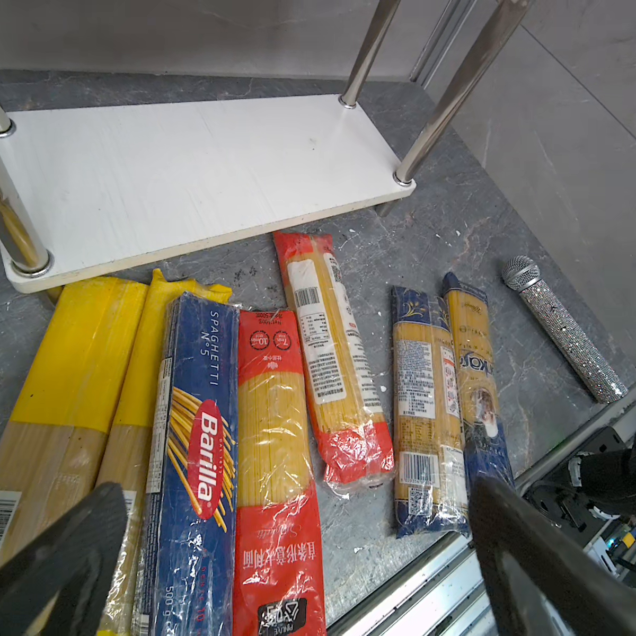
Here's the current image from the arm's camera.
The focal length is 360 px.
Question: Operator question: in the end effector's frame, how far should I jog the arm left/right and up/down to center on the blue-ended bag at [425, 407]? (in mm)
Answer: Right 146 millimeters, then down 189 millimeters.

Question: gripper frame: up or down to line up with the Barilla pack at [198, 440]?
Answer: Down.

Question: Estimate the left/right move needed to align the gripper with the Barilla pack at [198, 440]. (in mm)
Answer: Left 78 millimeters.

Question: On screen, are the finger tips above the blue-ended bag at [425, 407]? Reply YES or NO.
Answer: NO.

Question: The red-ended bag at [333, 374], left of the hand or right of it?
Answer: Right.

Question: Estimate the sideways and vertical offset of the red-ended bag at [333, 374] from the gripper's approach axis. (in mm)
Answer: Right 41 millimeters, then down 147 millimeters.

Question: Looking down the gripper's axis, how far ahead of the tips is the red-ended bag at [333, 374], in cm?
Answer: 24.7 centimeters.

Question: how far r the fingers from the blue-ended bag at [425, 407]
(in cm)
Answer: 34.1 centimeters.

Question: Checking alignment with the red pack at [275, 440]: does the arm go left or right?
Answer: Left.

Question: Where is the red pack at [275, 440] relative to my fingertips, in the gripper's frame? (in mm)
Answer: Left 19 millimeters, then down 169 millimeters, then forward 182 millimeters.

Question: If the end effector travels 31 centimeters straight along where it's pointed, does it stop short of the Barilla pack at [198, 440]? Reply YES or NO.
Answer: NO.

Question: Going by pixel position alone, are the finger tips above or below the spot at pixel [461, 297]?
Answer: Below.

